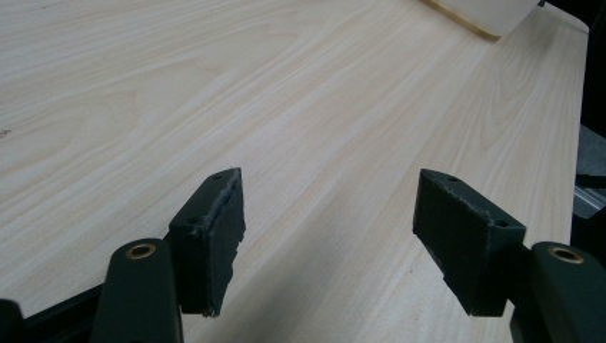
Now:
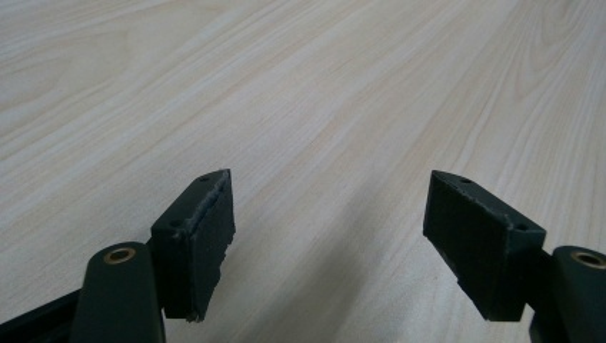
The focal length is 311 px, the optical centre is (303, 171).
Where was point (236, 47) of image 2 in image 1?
[234, 105]
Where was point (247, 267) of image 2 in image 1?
[247, 314]
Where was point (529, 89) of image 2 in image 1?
[492, 140]
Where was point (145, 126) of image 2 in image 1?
[151, 180]
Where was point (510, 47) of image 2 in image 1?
[475, 103]
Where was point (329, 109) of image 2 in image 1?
[318, 162]
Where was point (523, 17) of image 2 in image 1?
[485, 76]
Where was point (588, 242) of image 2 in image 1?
hidden
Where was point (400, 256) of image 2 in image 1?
[385, 299]
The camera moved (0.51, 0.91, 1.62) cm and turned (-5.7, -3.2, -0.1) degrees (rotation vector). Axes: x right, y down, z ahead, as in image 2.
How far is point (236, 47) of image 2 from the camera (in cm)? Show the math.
Match in image 1: (234, 105)
Lens distortion: small
Corrected for the turn = (234, 105) rotated by (5.7, 3.2, 0.1) degrees = (251, 73)
Shift in y = 73 - 47 = 26 px
Pixels from centre = 73 - 171 = -98 px
Depth = (focal length * move down - pixels from centre * move ahead) / shift = (311 * 0.91 - (-98) * 1.62) / 26 = (283.01 - (-158.76)) / 26 = 441.77 / 26 = 17.0 cm
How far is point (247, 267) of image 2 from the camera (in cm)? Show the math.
Match in image 1: (247, 314)
Lens distortion: small
Corrected for the turn = (247, 314) rotated by (5.7, 3.2, 0.1) degrees = (266, 277)
Shift in x = 266 - 247 = 19 px
Pixels from centre = 266 - 303 = -37 px
Depth = (focal length * move right - pixels from centre * move ahead) / shift = (311 * 0.51 - (-37) * 1.62) / 19 = (158.61 - (-59.94)) / 19 = 218.55 / 19 = 11.5 cm
